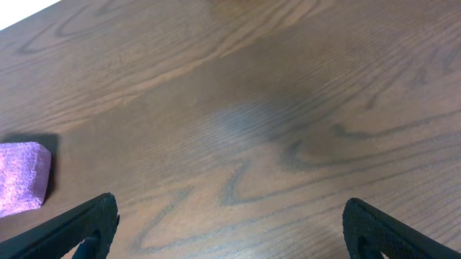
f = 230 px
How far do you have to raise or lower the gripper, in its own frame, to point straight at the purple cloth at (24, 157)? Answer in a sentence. Go 11.0 centimeters down.
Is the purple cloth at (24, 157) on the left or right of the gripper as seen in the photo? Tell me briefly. My answer: left.
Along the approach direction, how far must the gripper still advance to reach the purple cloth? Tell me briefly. Something like 22.0 centimeters.
